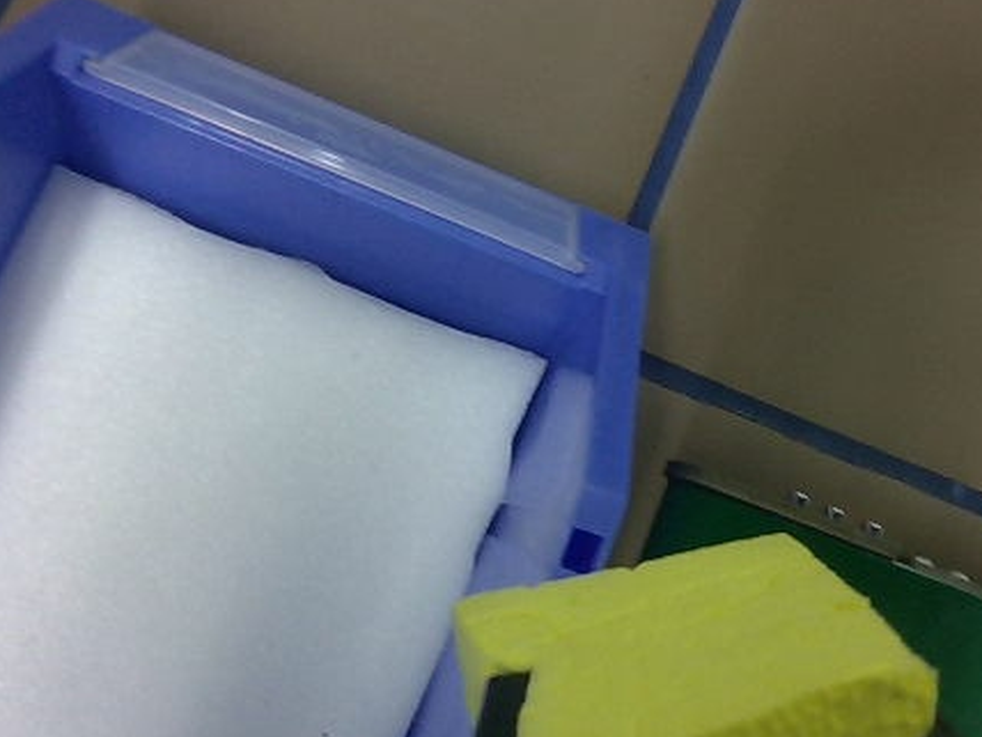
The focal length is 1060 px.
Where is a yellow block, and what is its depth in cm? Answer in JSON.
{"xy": [728, 715], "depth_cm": 12.6}
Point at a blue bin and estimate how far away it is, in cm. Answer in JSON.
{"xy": [90, 90], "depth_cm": 30.3}
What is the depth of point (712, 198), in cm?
41.9
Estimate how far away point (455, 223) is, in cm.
32.6
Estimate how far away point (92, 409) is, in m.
0.325
